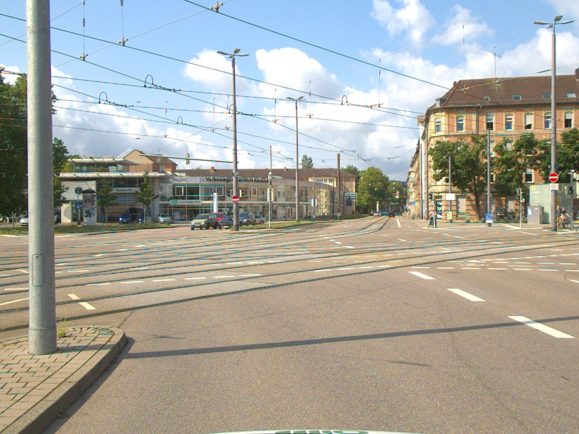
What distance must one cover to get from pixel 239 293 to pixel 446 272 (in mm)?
6533

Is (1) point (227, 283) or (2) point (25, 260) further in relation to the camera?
(2) point (25, 260)

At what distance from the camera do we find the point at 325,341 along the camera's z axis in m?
7.29

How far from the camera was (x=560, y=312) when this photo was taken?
31.7 ft

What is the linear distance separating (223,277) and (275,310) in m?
4.82

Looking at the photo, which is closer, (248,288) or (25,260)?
(248,288)

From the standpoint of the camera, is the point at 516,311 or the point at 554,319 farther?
the point at 516,311

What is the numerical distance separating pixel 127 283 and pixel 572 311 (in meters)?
8.93

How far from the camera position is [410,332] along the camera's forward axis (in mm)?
7836

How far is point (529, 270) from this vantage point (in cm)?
1603

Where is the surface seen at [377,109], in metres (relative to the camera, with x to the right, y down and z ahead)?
(3.65, -4.26, 24.18)

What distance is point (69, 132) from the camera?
21.1 ft

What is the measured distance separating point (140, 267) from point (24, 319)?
8339 millimetres

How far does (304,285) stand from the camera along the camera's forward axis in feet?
41.2

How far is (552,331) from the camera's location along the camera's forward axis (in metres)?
8.15

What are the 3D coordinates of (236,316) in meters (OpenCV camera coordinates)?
(-0.80, 1.44, 8.86)

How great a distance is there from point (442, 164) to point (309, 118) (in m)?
53.0

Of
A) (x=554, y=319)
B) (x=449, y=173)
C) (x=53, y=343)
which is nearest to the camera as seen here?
(x=53, y=343)

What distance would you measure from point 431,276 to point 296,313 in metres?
6.05

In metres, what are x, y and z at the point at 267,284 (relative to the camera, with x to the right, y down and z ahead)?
(-0.47, 1.39, 12.61)

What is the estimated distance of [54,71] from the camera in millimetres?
6425

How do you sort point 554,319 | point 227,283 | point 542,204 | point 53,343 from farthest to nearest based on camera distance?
point 542,204
point 227,283
point 554,319
point 53,343

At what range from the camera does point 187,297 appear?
35.0 feet
